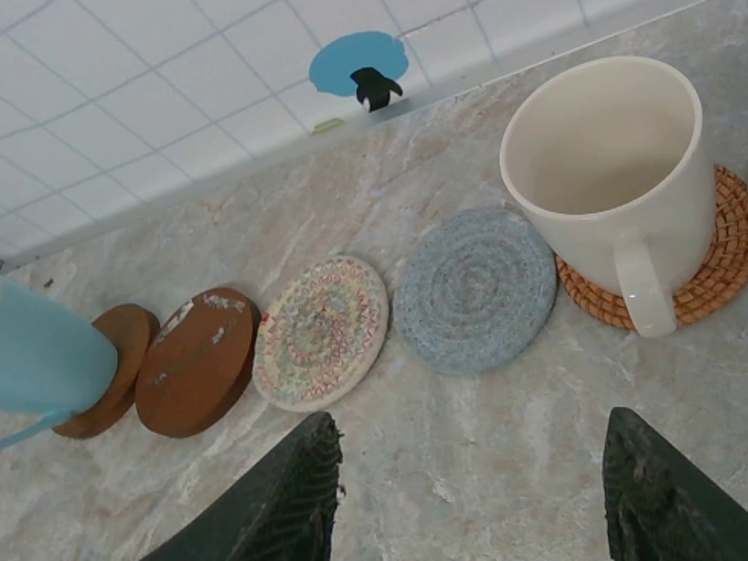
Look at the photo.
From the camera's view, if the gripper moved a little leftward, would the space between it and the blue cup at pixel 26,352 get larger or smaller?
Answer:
smaller
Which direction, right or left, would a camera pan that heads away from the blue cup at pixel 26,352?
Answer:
right
